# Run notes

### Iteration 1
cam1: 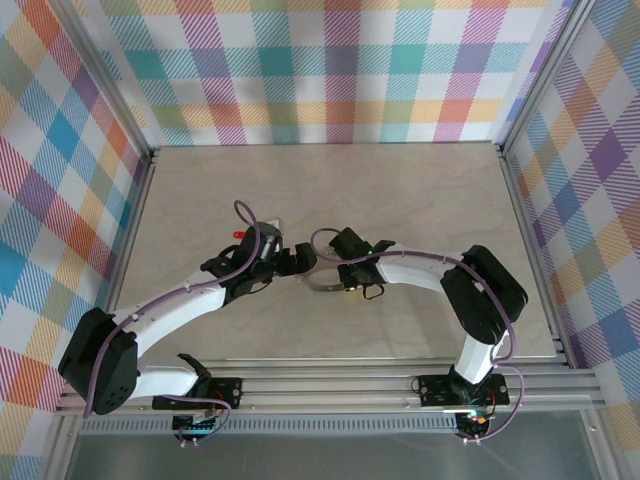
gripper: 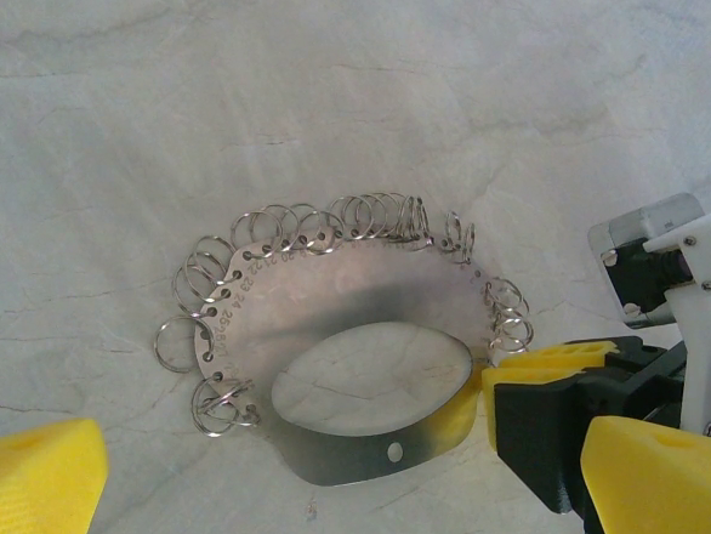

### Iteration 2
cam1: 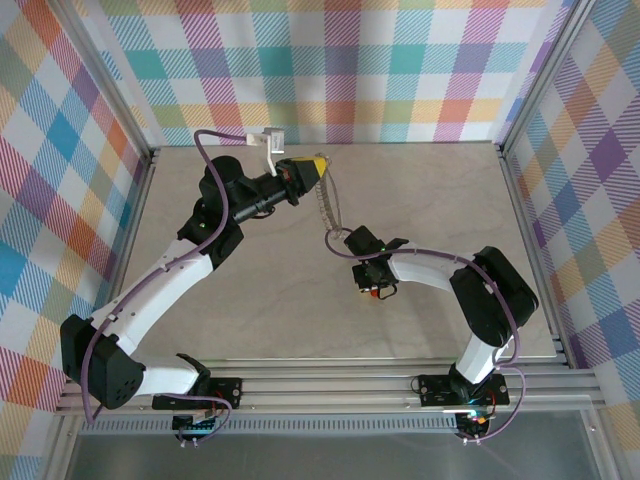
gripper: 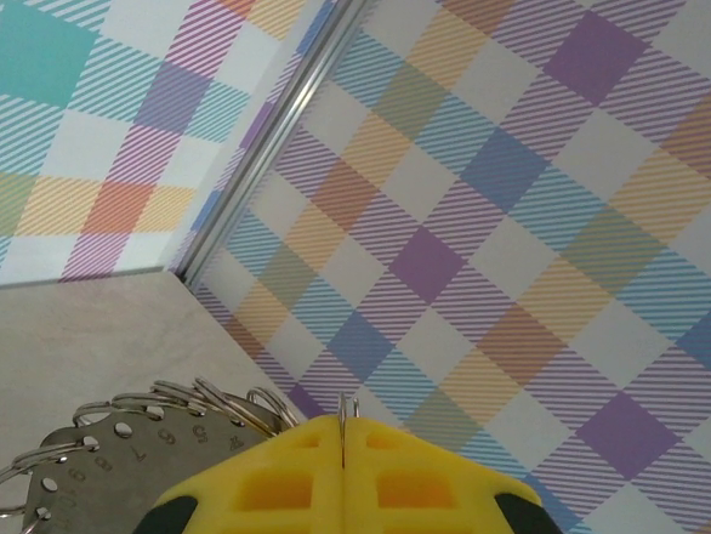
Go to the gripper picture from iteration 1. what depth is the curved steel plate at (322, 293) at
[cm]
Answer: Around 22.6 cm.
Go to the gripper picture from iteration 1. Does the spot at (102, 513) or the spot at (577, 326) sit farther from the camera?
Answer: Farther: the spot at (577, 326)
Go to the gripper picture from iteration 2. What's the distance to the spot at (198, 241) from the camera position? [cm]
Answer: About 86.2 cm from the camera.
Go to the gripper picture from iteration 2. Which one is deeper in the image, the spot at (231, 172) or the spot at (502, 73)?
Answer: That's the spot at (231, 172).
